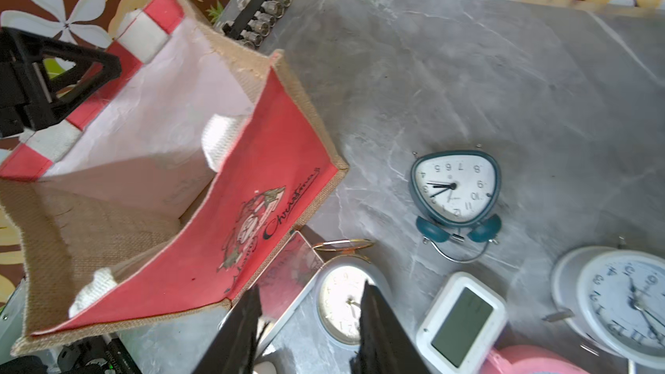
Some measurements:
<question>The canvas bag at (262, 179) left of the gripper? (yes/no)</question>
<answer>yes</answer>
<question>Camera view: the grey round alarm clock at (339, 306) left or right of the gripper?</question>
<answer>It's right for the grey round alarm clock at (339, 306).</answer>
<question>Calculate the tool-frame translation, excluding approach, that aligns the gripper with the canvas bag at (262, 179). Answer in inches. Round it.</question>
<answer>To center the canvas bag at (262, 179) on the tool axis, the gripper moves 2 in left and 2 in down.</answer>
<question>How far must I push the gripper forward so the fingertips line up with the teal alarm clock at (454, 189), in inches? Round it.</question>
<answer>7 in in the pointing direction.</answer>
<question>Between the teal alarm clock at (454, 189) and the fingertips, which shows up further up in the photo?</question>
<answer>The teal alarm clock at (454, 189) is further up in the photo.</answer>
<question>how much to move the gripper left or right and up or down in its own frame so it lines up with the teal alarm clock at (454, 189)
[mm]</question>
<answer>To center the teal alarm clock at (454, 189) on the tool axis, the gripper moves 163 mm right and 74 mm down.</answer>
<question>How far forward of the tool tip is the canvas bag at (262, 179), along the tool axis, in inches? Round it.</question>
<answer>Still 6 in.</answer>
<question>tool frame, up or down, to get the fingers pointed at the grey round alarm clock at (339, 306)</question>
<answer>For pointing at the grey round alarm clock at (339, 306), the required vertical shift in the gripper's own frame is down.</answer>
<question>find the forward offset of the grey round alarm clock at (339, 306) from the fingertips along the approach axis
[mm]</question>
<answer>127 mm along the approach axis.</answer>
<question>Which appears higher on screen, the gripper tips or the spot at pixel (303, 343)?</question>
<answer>In the image, the gripper tips appear higher than the spot at pixel (303, 343).</answer>
